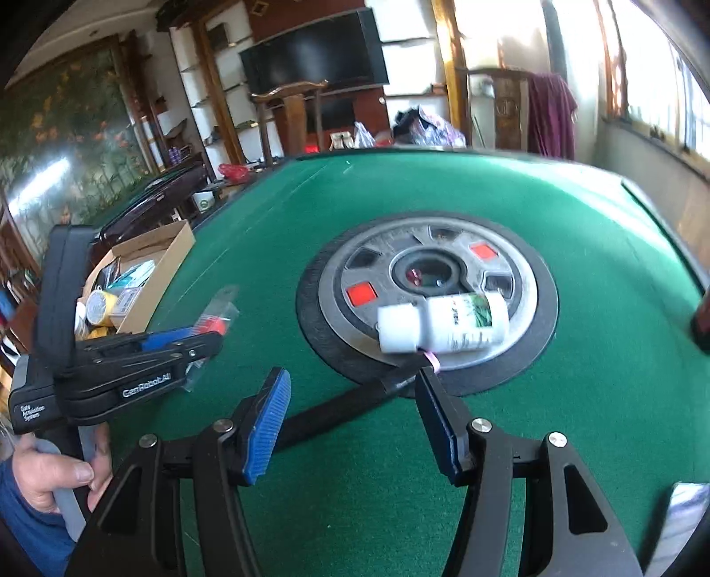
How far does the surface at <169, 149> lie from the point of view of this shot? 2.334 m.
Between the surface at <455, 177> and the surface at <313, 524>, what's the distance? 0.446 m.
The surface at <219, 406> and the surface at <313, 524>: which is further from the camera? The surface at <219, 406>.
How far does the surface at <576, 354> lie from the point of view of this shot? 0.139 m.
I'm wondering how far the surface at <138, 220> is from the surface at <219, 406>. 1.617 m.
Who's farther from the camera here, the surface at <138, 220> or the surface at <455, 177>? The surface at <138, 220>.
